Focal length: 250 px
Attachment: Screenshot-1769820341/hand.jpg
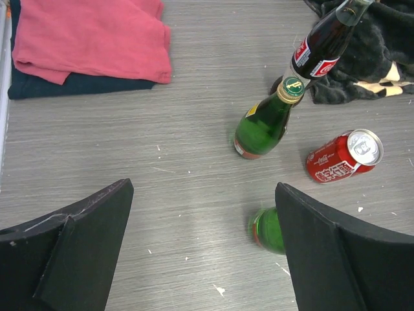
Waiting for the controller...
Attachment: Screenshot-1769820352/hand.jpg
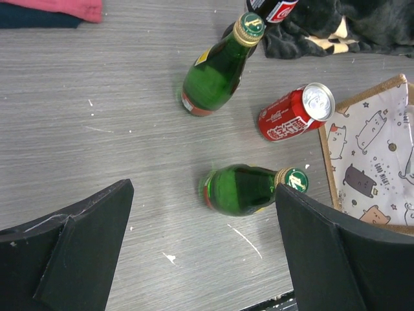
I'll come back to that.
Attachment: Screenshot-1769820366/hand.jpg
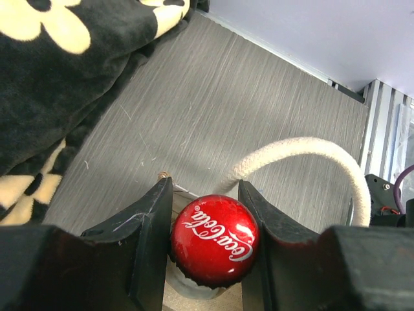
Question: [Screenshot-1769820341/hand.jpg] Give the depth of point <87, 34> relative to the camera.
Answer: Roughly 436 millimetres.

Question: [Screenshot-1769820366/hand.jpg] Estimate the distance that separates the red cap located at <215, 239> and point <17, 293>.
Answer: Roughly 60 millimetres.

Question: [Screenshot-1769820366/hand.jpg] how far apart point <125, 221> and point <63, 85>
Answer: Roughly 241 millimetres.

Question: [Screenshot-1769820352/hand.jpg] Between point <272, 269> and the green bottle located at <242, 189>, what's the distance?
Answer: Roughly 198 millimetres.

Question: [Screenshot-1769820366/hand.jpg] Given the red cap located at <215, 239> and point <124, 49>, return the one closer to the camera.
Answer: The red cap located at <215, 239>.

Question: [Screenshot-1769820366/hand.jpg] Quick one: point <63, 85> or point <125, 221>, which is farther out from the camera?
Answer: Point <63, 85>.

